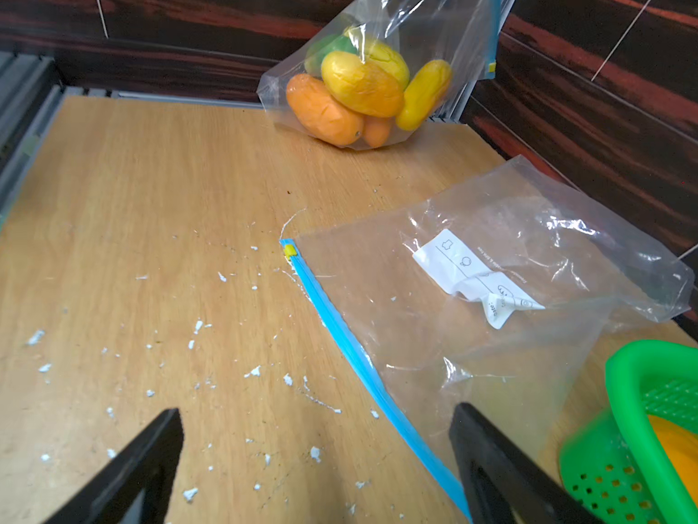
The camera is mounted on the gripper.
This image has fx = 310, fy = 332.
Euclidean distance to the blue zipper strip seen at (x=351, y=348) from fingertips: 17.4cm
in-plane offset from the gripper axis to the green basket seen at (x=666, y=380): Right 23.1cm, down 7.3cm
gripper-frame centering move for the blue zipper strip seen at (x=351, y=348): Right 3.4cm, down 10.1cm
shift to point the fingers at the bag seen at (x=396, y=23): Right 10.4cm, up 15.1cm
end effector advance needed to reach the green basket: 8.1cm
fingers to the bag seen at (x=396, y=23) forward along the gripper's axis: 39.2cm
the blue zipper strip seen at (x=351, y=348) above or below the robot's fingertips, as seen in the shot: Above
